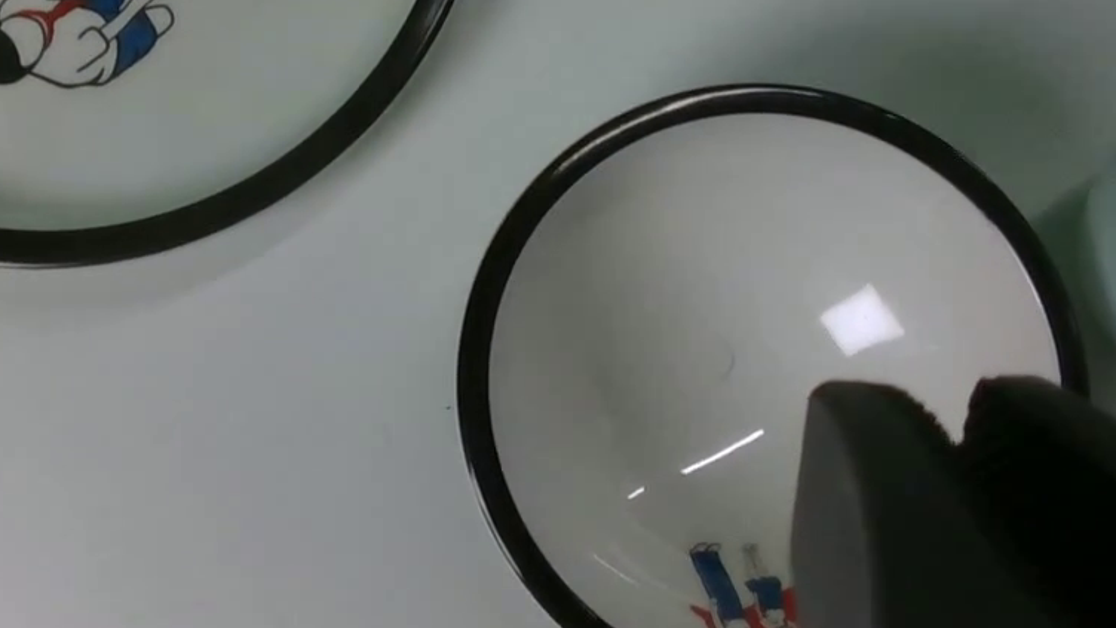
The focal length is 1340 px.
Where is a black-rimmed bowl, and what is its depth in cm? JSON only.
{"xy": [717, 262], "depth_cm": 28.3}
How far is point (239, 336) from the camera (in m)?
0.30
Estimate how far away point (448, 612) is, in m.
0.29
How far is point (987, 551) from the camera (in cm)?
9.0
